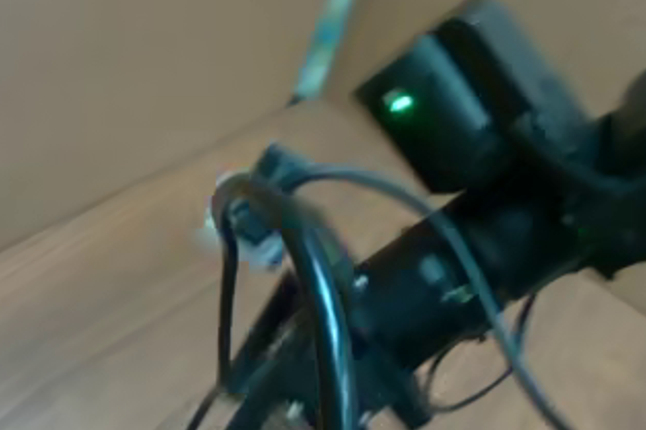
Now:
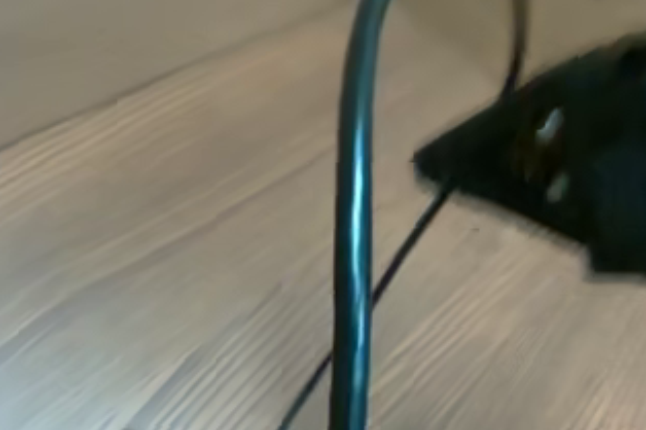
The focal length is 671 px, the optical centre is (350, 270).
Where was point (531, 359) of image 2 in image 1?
[471, 409]
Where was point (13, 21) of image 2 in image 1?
out of view
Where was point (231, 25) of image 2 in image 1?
[185, 138]
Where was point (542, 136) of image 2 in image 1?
moved
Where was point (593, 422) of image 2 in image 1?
out of view
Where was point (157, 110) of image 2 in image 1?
[122, 215]
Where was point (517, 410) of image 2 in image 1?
out of view
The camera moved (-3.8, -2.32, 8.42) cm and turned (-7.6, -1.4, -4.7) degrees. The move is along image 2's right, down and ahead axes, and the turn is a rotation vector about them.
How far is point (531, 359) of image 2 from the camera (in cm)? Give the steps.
Same point in image 1: (471, 409)
Lens distortion: small
Without the rotation = (471, 409) rotated by (7.6, 1.4, 4.7) degrees = (477, 329)
Parallax in x = 477 - 531 = -54 px
Pixels from centre = 477 - 350 = 127 px
Depth = (focal length × move right - pixels from centre × move ahead) / parallax = (671 × (-3.8) - 127 × 8.42) / (-54) = (-2549.8 - 1069.34) / (-54) = -3619.14 / (-54) = 67.0 cm
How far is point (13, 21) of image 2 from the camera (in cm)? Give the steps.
Same point in image 1: out of view, so can't triangulate
Depth by eye ≈ 50.7 cm
